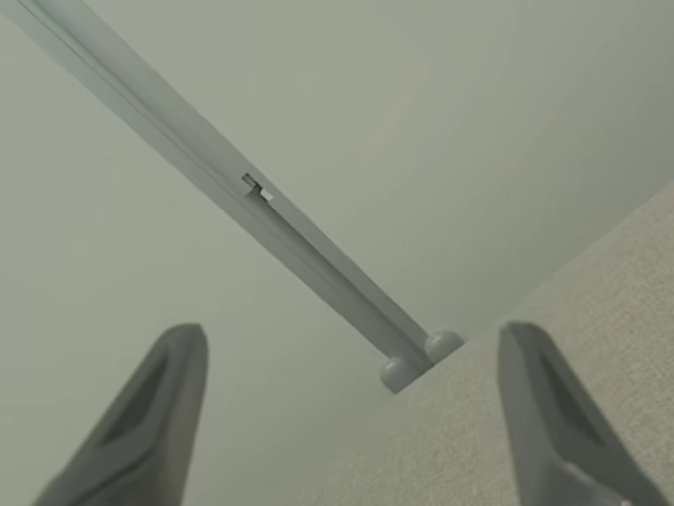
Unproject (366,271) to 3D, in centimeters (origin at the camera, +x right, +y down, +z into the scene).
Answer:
(2.8, 2.0, 75.5)

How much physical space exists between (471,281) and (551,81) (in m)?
0.215

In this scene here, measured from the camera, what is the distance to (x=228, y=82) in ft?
2.225

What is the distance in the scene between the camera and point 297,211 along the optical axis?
731mm

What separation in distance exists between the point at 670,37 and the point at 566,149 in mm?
130

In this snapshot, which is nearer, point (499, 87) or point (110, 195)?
point (499, 87)

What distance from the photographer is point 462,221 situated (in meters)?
0.726

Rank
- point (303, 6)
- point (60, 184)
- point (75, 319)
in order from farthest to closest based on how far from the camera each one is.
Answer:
point (75, 319), point (60, 184), point (303, 6)

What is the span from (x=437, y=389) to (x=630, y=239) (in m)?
0.142

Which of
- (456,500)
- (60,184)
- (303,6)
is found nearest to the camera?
(456,500)

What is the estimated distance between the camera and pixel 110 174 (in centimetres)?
73.4

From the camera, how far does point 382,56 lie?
0.662 meters

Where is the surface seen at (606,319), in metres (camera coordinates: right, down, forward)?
(0.132, 0.033, 0.356)

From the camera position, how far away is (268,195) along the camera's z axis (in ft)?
2.380

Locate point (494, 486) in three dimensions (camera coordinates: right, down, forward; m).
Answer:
(0.070, 0.105, 0.321)

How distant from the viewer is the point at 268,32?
0.658 m

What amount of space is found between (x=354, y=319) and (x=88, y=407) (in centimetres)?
33.7

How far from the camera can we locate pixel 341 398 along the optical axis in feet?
2.750

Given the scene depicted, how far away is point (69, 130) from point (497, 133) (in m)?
0.418

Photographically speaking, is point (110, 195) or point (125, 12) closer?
point (125, 12)

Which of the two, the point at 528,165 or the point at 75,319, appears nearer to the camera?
the point at 528,165

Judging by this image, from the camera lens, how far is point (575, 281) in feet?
1.348

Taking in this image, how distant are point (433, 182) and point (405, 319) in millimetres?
159
